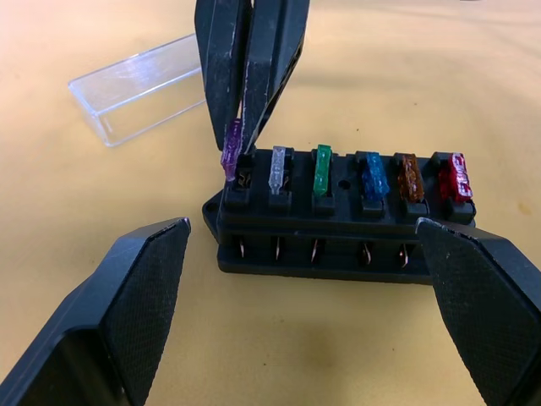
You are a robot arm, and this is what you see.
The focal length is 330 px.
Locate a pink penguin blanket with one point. I don't see a pink penguin blanket.
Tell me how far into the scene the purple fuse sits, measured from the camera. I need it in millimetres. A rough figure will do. Roughly 112mm from the viewpoint.
